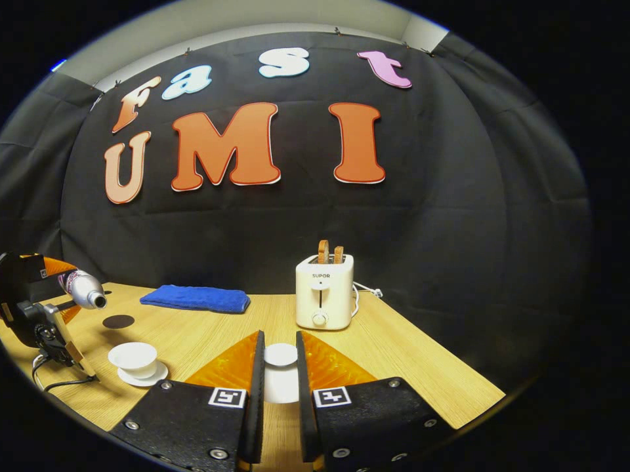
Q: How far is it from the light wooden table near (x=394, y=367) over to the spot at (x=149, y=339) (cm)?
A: 47.7 cm
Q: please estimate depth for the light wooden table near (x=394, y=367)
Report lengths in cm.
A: 25.4 cm
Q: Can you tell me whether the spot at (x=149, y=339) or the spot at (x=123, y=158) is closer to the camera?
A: the spot at (x=149, y=339)
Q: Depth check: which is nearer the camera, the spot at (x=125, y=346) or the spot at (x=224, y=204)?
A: the spot at (x=125, y=346)
